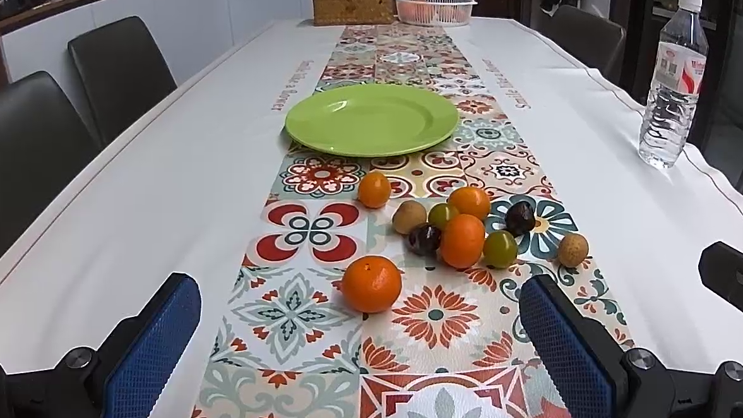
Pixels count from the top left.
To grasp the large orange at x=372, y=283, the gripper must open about 3.9cm.
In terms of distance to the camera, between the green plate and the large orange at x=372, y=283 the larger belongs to the green plate.
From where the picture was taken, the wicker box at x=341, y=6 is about 114.5cm away.
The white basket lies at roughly 109.9cm from the camera.
